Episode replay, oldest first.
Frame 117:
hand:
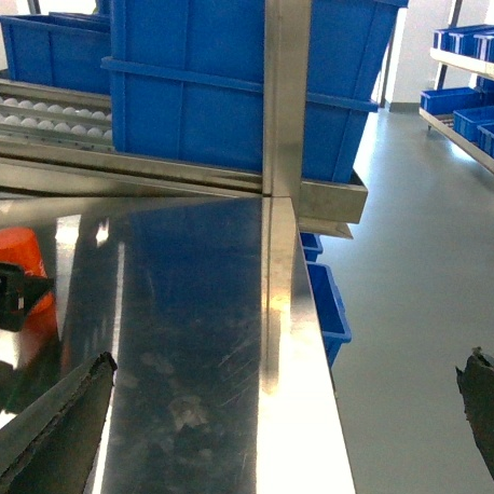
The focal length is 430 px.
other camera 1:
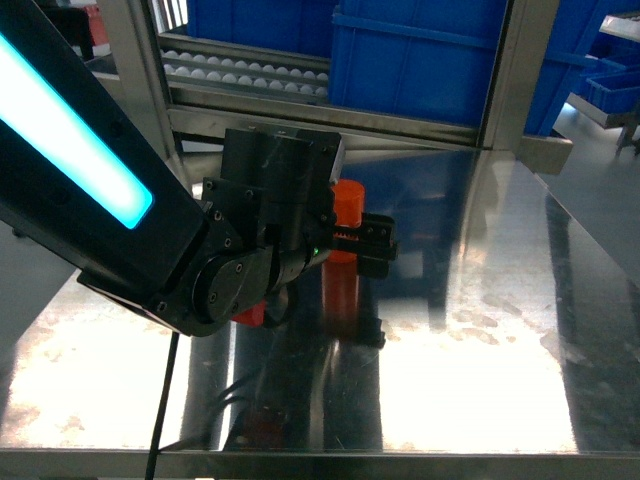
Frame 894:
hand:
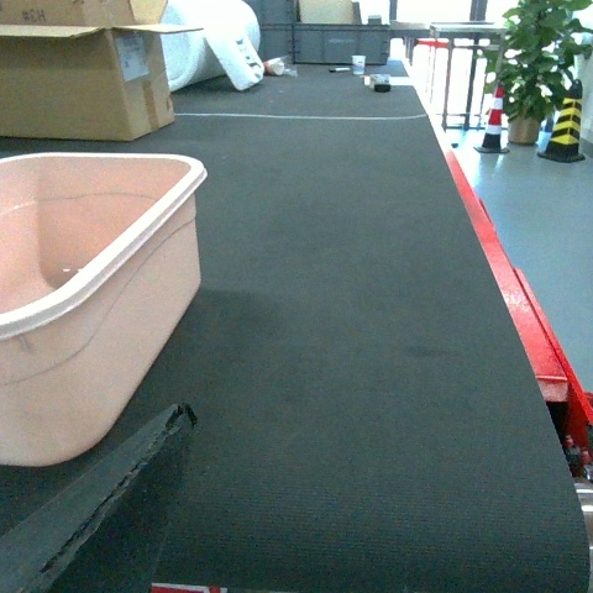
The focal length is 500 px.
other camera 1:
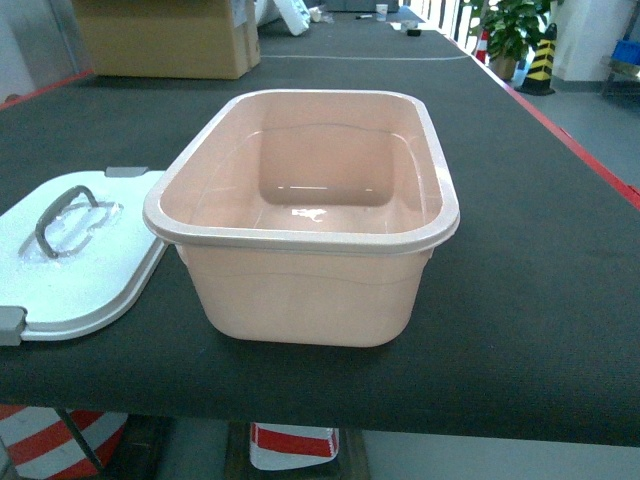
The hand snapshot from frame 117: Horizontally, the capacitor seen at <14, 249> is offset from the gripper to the left.
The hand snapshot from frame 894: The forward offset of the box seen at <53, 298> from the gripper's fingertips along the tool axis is 6 inches.
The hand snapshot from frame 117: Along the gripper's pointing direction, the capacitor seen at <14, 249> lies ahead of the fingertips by 11 inches.
